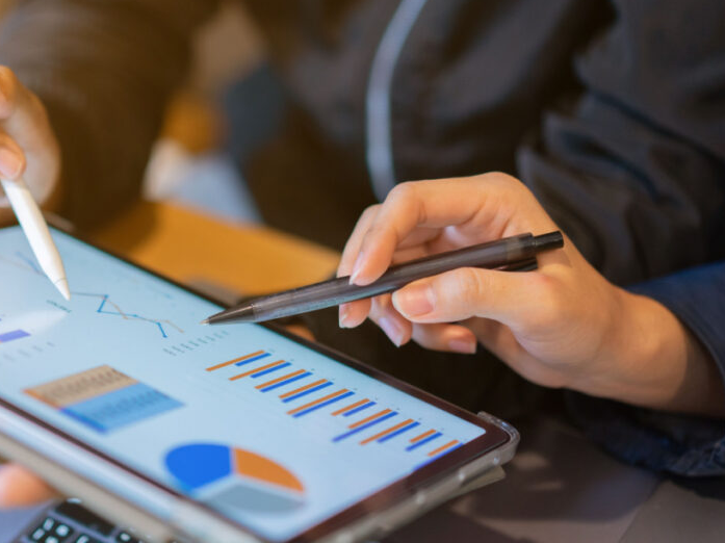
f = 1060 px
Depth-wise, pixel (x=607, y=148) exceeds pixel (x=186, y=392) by 6.0 in.
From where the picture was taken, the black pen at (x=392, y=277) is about 15.2 in away.
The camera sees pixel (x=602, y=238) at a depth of 19.1 in.
